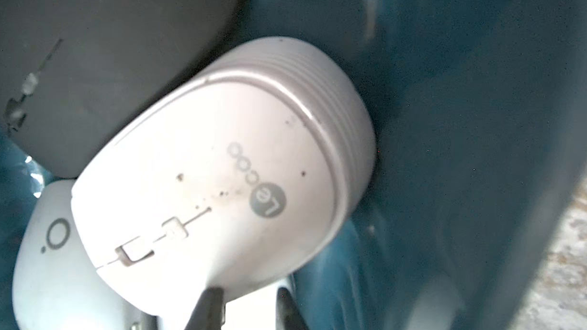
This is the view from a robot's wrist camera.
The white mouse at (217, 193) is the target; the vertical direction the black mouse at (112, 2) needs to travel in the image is down.
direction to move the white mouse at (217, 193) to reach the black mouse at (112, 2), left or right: left
